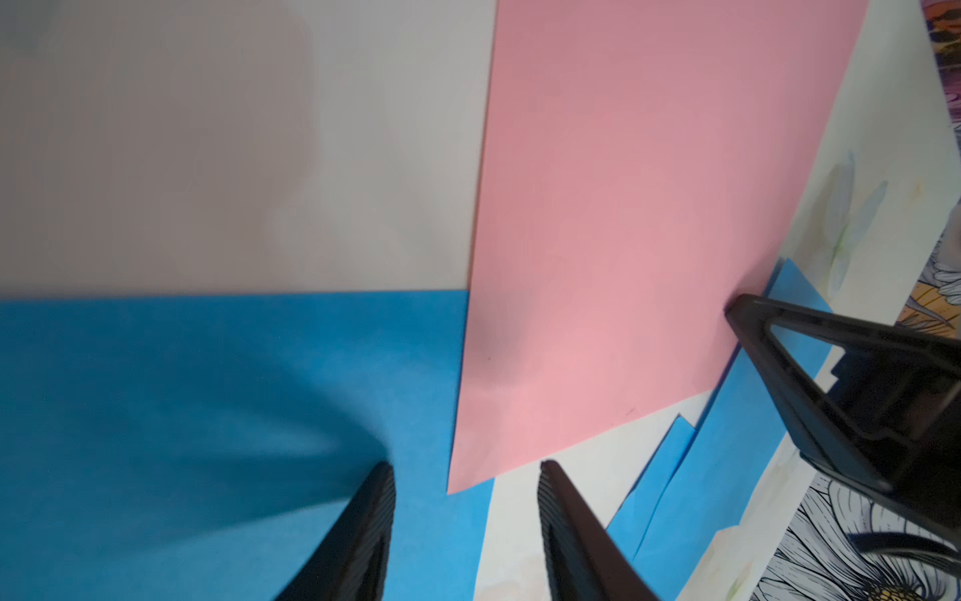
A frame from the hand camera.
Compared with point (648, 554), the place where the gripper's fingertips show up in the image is higher.
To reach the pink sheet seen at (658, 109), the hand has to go right.
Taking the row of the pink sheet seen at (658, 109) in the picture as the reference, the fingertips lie below it.
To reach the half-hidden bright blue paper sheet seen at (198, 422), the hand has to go left.
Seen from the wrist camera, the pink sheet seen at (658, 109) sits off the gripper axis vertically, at 3.5 inches up.
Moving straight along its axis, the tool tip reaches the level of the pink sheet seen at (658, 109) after 1.8 inches.
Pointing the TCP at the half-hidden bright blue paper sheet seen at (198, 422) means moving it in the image up.
